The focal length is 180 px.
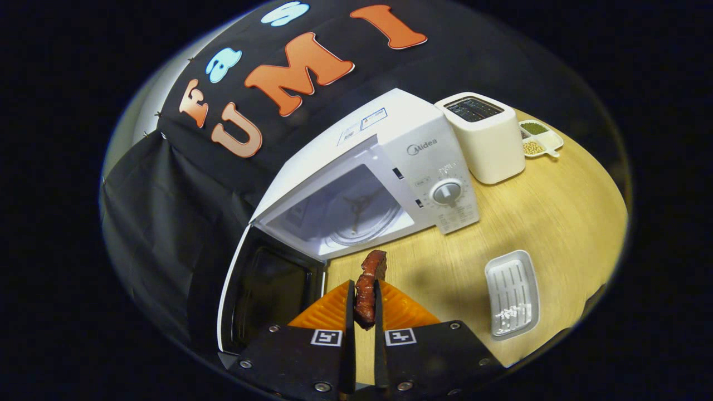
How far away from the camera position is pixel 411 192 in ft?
0.88

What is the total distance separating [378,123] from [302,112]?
1.658ft

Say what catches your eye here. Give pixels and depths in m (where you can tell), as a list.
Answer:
- small divided dish (539, 138)
- white ridged tray (512, 292)
- white toaster (487, 139): 0.233 m
- white microwave (406, 161): 0.199 m
- glass turntable (362, 217)

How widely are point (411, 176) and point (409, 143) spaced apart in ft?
0.16

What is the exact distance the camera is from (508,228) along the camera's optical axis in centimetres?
25.2

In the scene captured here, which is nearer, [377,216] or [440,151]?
[440,151]

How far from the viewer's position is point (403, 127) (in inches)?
6.81

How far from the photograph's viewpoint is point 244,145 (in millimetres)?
682

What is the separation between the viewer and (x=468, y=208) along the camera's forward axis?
0.25m

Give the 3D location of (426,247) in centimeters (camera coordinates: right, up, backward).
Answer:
(13.1, -9.0, -34.5)

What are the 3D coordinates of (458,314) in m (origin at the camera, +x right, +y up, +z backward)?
(0.157, -0.200, -0.216)

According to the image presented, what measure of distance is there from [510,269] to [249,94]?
95.6 cm

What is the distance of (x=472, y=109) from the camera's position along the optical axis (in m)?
0.27

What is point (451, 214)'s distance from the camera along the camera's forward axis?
0.872 feet

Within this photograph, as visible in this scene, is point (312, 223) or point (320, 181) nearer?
point (320, 181)

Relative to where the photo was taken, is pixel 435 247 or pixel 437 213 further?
pixel 435 247

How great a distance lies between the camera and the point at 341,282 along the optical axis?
0.41 m

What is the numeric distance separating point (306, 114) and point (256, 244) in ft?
1.81
